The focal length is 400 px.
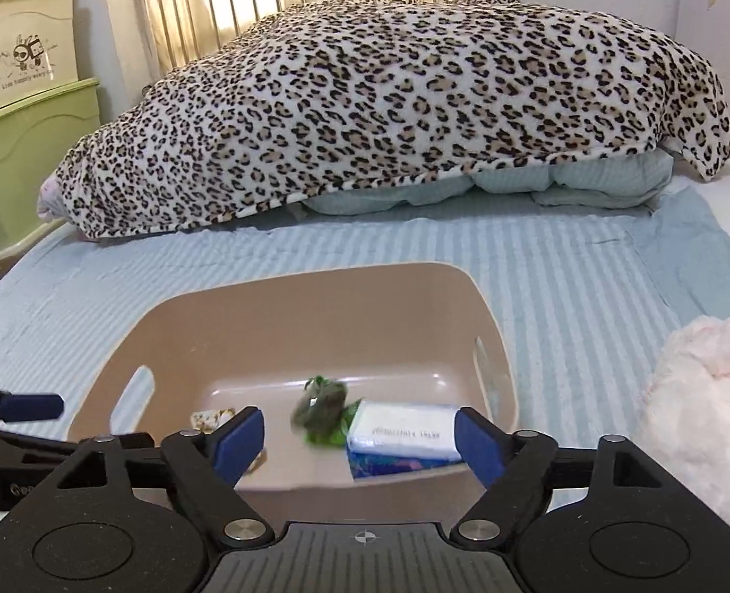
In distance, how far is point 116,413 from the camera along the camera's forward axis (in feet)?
1.206

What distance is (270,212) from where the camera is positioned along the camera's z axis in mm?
754

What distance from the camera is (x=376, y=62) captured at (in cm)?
54.2

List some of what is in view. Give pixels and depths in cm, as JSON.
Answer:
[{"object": "beige plastic basket", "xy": [314, 290], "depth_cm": 34.7}, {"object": "dark-green bag", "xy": [322, 407], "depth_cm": 32.5}, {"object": "blue box", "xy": [404, 449], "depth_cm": 20.5}]

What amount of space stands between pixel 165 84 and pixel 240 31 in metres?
1.236

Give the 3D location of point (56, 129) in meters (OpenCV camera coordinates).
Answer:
(-1.057, -0.598, 0.963)

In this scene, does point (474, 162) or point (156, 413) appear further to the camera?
point (474, 162)

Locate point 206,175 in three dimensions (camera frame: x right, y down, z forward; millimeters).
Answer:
(-289, -225, 665)

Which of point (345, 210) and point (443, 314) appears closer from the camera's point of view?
point (443, 314)

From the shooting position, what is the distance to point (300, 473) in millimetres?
301

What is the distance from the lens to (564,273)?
463 mm

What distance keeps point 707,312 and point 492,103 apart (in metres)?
0.417

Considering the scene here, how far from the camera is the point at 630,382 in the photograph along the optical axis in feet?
1.010

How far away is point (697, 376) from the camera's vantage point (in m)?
0.185

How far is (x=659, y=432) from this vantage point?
170 millimetres

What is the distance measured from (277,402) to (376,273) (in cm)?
15.8

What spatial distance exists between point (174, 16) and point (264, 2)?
1.450 feet
